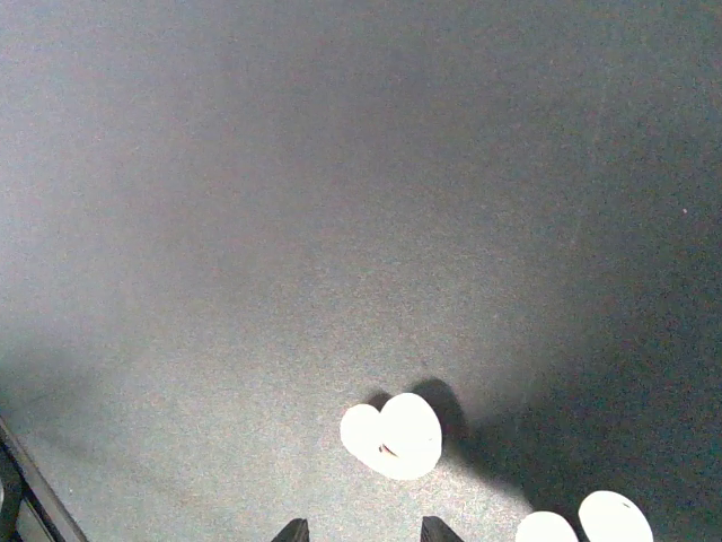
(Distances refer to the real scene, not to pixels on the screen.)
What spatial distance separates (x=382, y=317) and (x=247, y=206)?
2.62 inches

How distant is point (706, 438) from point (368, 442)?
81 mm

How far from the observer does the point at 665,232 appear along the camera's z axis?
105 millimetres

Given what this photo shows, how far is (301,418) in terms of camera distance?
156 mm

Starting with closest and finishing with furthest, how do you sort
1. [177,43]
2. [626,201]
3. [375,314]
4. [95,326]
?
[626,201]
[375,314]
[177,43]
[95,326]

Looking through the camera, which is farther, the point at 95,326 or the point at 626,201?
the point at 95,326

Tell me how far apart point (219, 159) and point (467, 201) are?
0.099 meters

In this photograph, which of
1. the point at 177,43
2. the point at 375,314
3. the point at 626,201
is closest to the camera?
the point at 626,201

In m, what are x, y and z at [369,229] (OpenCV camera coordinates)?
(0.002, -0.012, 0.145)

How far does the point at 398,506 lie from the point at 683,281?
0.093 meters

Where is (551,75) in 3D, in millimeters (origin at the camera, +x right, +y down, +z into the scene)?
(46, -48, 119)

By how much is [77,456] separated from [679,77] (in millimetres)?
270

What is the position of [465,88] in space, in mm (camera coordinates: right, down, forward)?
(28, -49, 130)

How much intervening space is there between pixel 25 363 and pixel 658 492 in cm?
28.9

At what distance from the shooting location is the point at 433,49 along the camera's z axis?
13.6 cm

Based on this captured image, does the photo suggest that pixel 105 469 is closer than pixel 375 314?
No

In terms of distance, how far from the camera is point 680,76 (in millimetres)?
105

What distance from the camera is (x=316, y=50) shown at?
0.158 meters

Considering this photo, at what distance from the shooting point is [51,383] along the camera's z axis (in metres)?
0.242

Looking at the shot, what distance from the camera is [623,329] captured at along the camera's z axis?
0.109 metres

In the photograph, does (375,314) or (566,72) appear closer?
(566,72)

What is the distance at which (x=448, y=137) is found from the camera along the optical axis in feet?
0.435

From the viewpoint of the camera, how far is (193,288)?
7.34 inches
